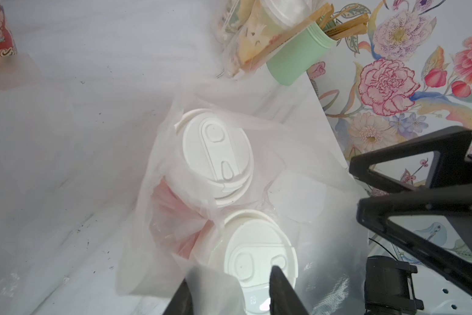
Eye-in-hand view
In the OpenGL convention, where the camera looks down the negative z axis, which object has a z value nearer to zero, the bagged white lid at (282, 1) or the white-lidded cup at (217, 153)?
the white-lidded cup
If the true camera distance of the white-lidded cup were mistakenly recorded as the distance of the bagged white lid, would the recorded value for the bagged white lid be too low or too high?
too low
